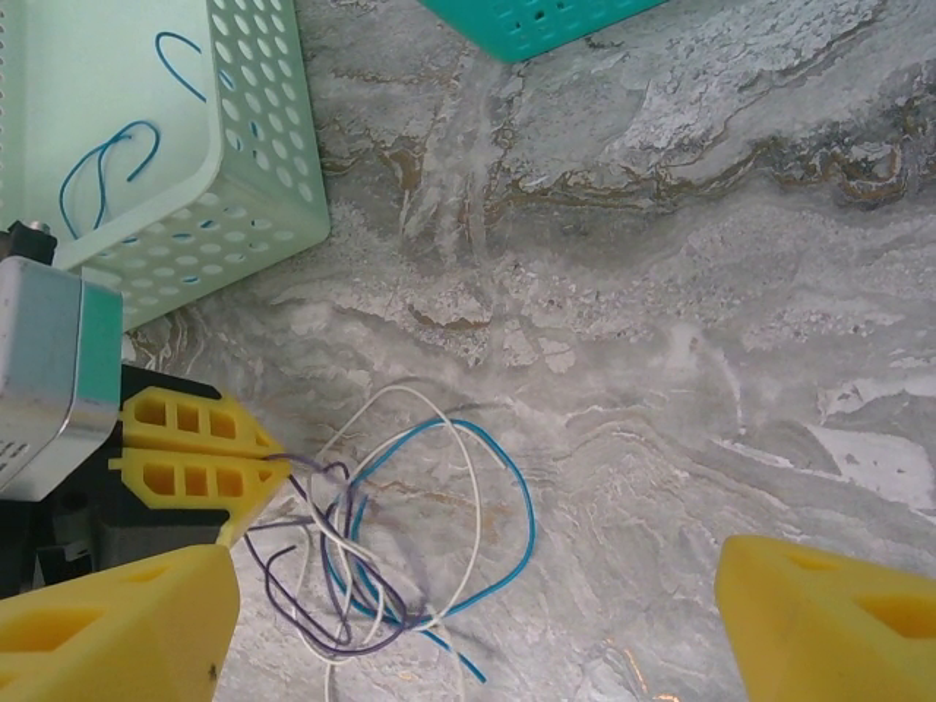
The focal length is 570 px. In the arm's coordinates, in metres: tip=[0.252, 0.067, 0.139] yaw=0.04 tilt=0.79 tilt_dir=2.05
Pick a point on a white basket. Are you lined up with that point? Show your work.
White basket: at (225, 204)
Where the gripper would land if lowered straight down: (614, 527)
Gap right in the image: about -0.127 m
Gap up in the image: about 0.124 m
Image right, in the arm's axes = (cos(yaw), sin(yaw)) = (cos(0.04), sin(0.04)) = (0.999, 0.040)
Image up, in the arm's axes = (-sin(yaw), cos(yaw)) = (-0.040, 0.999)
Move = gap right * image right + gap up * image up = -0.127 * (0.999, 0.040) + 0.124 * (-0.040, 0.999) = (-0.132, 0.119) m
Goal = tip + move = (0.252, 0.067) + (-0.132, 0.119) = (0.120, 0.186) m
Length of the move = sqrt((-0.132)^2 + 0.119^2) = 0.178 m
Lined up (within 0.02 m)? 0.178 >= 0.02, so no
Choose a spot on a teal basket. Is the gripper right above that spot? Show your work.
Teal basket: at (515, 29)
Where the gripper would land if lowered straight down: (614, 527)
Gap right in the image: about -0.017 m
Gap up in the image: about 0.192 m
Image right, in the arm's axes = (cos(yaw), sin(yaw)) = (cos(0.04), sin(0.04)) = (0.999, 0.040)
Image up, in the arm's axes = (-sin(yaw), cos(yaw)) = (-0.040, 0.999)
Move = gap right * image right + gap up * image up = -0.017 * (0.999, 0.040) + 0.192 * (-0.040, 0.999) = (-0.025, 0.191) m
Goal = tip + move = (0.252, 0.067) + (-0.025, 0.191) = (0.227, 0.258) m
Length of the move = sqrt((-0.025)^2 + 0.191^2) = 0.193 m
Lined up (within 0.02 m)? 0.193 >= 0.02, so no
